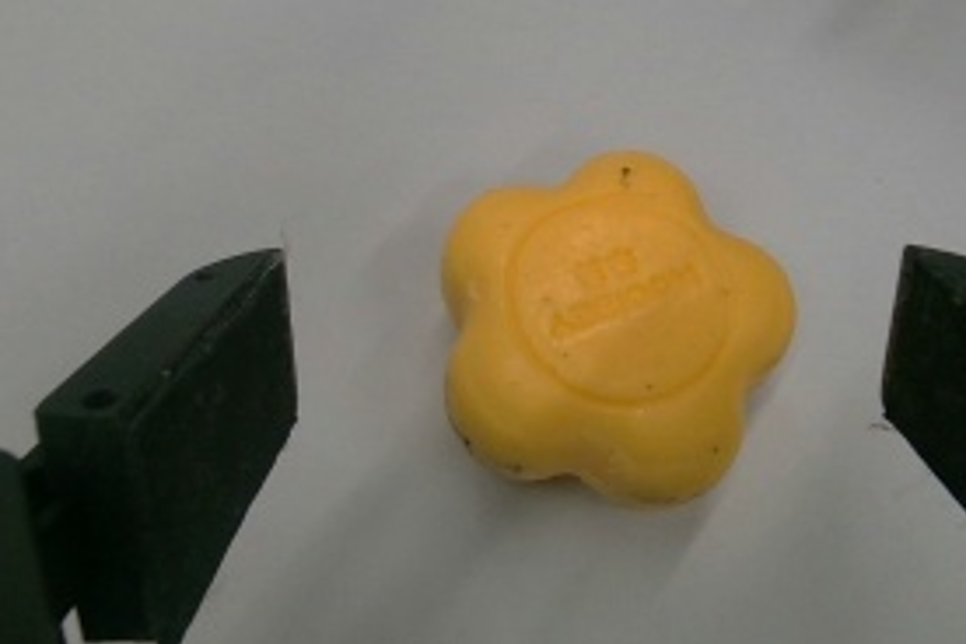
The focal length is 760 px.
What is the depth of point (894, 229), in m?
0.176
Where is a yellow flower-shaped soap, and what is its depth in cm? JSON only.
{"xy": [617, 327], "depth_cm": 12.5}
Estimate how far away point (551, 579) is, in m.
0.140
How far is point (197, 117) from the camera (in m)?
0.182
